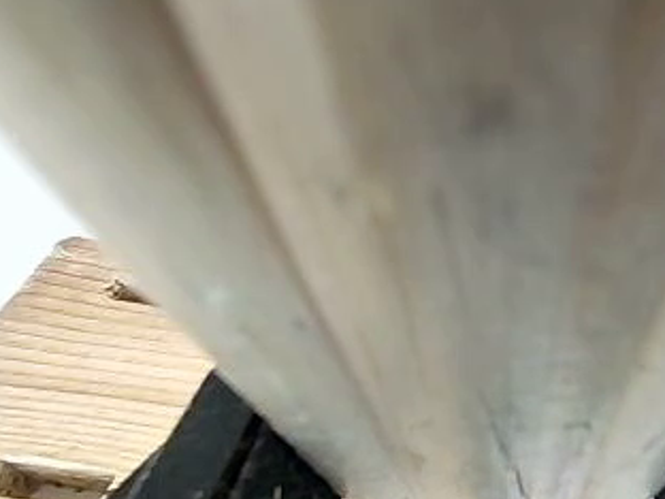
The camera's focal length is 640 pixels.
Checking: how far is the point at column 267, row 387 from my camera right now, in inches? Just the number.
2.5
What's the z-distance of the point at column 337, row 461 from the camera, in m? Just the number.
0.074
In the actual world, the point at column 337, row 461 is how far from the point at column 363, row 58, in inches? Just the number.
2.0
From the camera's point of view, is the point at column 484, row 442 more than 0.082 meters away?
no
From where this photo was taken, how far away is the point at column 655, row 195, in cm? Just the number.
4.0
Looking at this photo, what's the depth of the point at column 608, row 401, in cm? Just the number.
5.6
